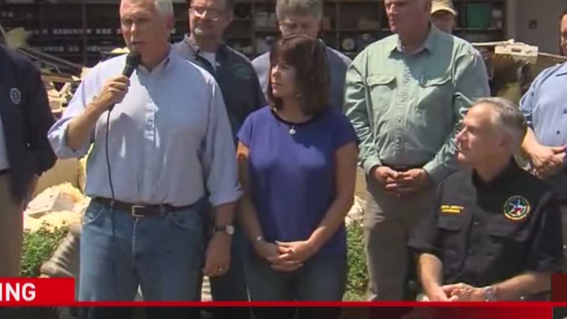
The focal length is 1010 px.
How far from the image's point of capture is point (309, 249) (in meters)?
3.77

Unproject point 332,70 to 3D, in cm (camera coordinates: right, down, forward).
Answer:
(23, -41, 465)

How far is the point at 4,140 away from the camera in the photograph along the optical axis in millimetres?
4430

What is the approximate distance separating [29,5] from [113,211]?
42.7ft

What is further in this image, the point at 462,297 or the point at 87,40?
the point at 87,40

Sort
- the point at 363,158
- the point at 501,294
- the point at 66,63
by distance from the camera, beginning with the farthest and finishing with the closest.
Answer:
the point at 66,63 > the point at 363,158 > the point at 501,294

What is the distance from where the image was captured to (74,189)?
24.3ft

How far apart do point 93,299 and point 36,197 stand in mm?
3558

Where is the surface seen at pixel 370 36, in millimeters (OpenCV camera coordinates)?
(1369, -1931, 15840)

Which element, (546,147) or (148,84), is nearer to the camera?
(148,84)

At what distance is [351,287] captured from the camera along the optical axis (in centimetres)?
631

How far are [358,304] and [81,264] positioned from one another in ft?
3.70

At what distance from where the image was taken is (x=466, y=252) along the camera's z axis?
3589 mm

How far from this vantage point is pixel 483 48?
30.3 ft

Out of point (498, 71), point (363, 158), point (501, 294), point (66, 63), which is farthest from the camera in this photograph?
point (66, 63)

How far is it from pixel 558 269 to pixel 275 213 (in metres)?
1.06

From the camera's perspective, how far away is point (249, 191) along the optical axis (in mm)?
3875

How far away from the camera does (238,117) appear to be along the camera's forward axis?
4.45 metres

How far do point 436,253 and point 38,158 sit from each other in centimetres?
194

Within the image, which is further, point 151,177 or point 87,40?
point 87,40

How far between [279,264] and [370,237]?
774 millimetres

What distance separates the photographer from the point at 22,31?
14.3 metres

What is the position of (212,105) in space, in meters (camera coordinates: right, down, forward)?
(-0.27, -0.20, 3.77)
